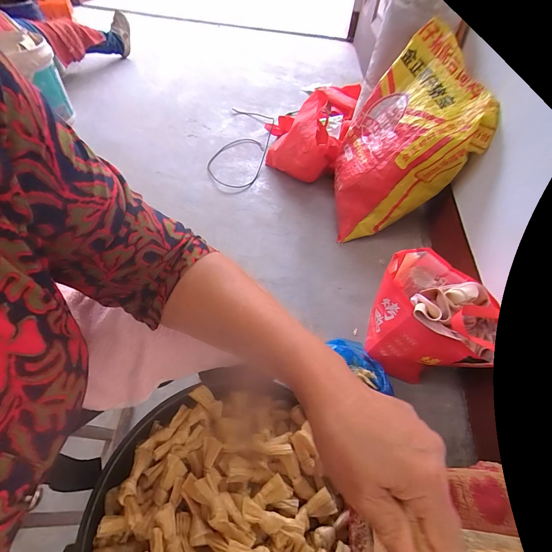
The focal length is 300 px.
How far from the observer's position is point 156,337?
1.097ft

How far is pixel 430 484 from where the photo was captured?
17.3 cm

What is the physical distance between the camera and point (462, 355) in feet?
2.057

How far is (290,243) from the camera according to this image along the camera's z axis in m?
1.038

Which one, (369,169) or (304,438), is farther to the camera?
(369,169)

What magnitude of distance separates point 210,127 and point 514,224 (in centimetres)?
132.9

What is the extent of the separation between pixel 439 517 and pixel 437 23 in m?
1.247

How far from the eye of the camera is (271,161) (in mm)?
1264

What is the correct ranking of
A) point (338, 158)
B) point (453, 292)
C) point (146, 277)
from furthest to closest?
point (338, 158) > point (453, 292) > point (146, 277)

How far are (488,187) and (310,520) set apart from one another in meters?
1.027

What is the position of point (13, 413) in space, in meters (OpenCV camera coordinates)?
(-0.146, 0.076, 0.167)

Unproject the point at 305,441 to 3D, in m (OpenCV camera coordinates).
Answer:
(0.035, 0.196, 0.355)

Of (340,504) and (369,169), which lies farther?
(369,169)

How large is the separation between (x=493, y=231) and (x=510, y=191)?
0.148 meters

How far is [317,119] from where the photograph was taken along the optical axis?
1069 mm

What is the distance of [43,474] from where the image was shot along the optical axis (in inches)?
7.49

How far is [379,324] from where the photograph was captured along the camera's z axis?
719 millimetres

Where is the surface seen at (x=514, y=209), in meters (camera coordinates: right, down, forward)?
(0.751, -0.211, 0.947)

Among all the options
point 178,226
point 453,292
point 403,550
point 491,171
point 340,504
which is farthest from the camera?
point 491,171

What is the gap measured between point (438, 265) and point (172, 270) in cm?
67.6

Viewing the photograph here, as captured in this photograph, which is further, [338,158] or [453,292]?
[338,158]

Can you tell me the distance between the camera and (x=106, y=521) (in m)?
0.295

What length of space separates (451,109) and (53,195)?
1022mm
